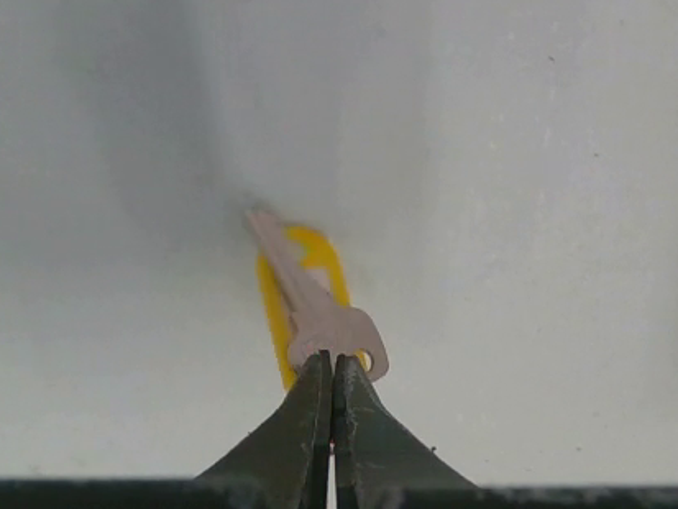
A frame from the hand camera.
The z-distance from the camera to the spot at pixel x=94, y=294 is 17.2 cm.
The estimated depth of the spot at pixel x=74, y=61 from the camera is 14.6 cm.
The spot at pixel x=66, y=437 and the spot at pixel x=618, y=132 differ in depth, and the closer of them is the spot at pixel x=618, y=132.
